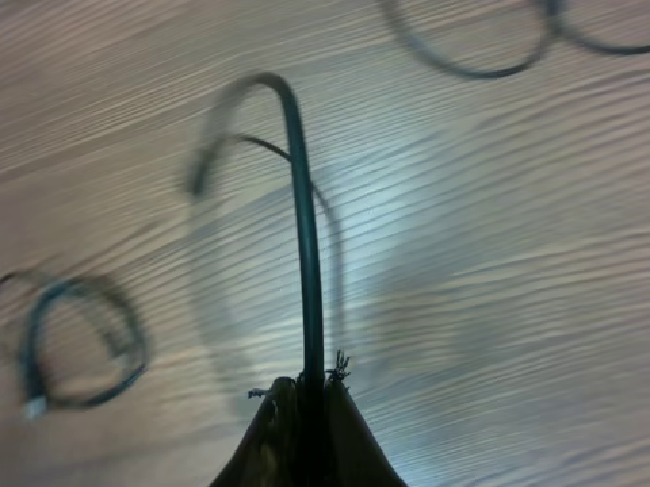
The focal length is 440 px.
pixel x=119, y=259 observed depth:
15.9 in
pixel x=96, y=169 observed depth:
16.2 in
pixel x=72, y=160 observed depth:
16.3 in
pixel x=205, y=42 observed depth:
15.9 in
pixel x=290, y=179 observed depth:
15.3 in
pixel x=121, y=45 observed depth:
16.3 in
